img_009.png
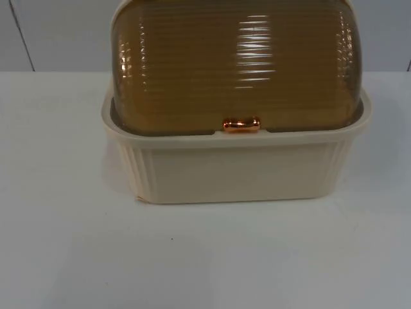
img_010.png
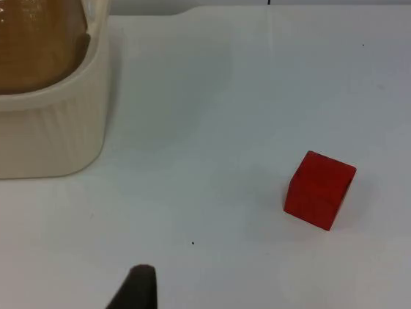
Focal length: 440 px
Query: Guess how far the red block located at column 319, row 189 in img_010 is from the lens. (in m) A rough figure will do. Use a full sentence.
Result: From where the picture was taken, the red block located at column 319, row 189 in img_010 is about 0.42 meters away.
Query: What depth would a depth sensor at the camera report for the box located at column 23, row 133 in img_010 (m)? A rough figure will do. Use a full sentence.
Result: The camera depth at the box located at column 23, row 133 in img_010 is 0.44 meters.
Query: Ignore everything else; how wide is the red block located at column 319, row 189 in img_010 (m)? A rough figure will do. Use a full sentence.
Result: Width-wise, the red block located at column 319, row 189 in img_010 comes in at 0.05 meters.
